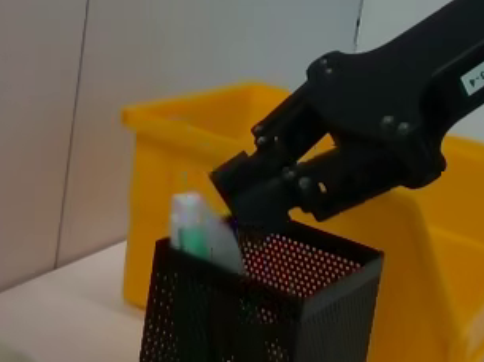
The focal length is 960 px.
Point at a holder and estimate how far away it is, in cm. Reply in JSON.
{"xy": [253, 338], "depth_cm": 37.0}
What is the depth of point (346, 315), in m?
0.394
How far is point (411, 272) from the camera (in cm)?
47.6
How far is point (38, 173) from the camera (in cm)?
57.6
